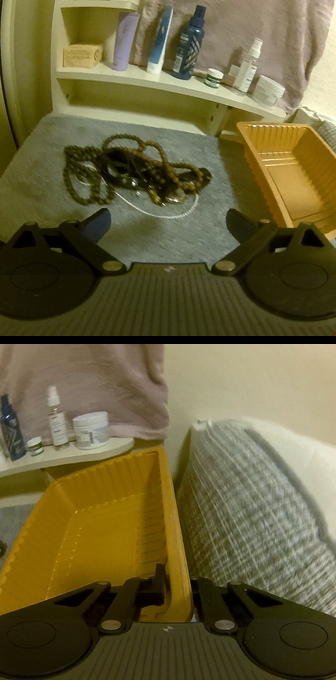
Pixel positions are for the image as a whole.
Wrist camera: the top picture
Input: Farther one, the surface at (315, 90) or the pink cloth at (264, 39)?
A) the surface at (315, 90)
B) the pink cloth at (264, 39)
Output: A
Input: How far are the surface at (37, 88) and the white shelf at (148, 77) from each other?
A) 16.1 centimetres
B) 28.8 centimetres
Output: B
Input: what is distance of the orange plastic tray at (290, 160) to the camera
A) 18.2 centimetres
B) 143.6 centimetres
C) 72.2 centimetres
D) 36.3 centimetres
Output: D
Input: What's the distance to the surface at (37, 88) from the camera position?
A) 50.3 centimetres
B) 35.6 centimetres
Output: B
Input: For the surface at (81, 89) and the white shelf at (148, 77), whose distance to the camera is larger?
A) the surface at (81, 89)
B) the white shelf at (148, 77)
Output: A
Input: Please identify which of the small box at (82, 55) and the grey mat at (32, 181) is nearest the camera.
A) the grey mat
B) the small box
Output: A
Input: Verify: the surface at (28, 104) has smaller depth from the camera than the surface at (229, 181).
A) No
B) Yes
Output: A
